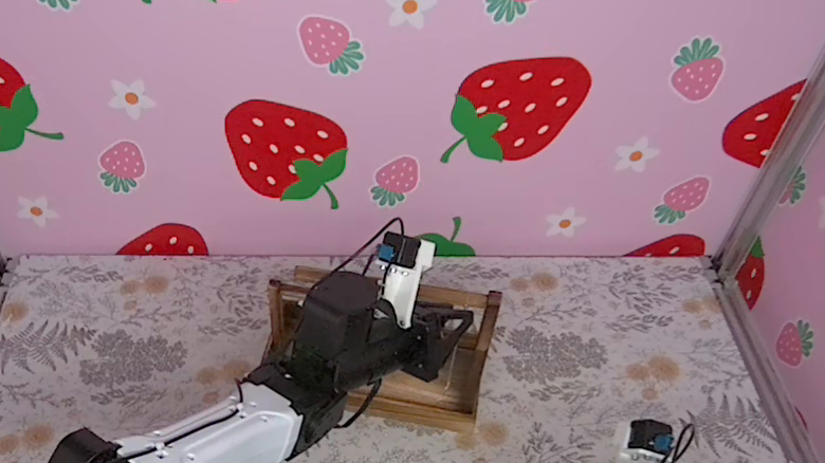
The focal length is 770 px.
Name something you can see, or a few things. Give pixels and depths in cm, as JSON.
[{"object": "wooden jewelry display stand", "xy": [452, 400], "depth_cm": 105.1}]
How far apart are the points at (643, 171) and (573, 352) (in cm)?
29.4
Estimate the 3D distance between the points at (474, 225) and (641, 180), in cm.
25.5
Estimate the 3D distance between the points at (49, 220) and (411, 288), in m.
0.680
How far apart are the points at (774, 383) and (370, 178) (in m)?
0.675
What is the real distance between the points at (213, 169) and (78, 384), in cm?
37.1
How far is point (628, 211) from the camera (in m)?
1.211
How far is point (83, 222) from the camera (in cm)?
121.9
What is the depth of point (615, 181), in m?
1.167
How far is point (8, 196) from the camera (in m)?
1.174
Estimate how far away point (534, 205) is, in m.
1.198
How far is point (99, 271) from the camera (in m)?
1.236
